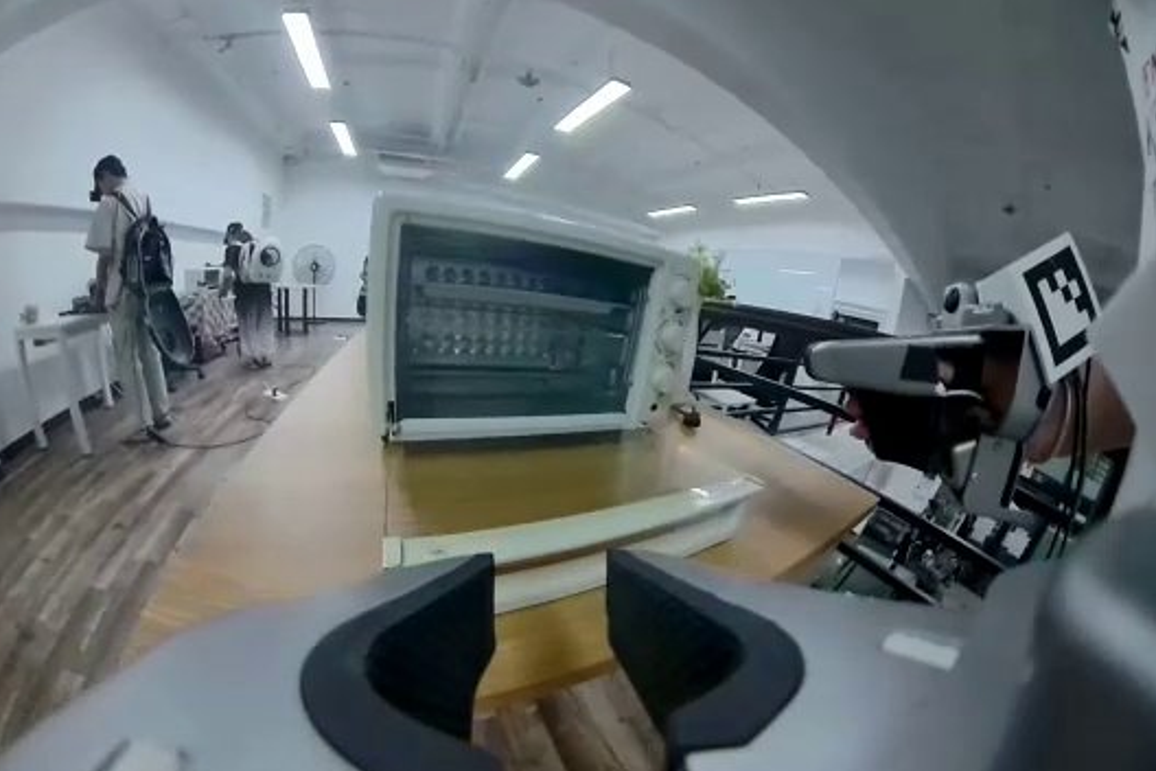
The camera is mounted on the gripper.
narrower than 50cm, the toaster oven at pixel (528, 327)?
Answer: yes
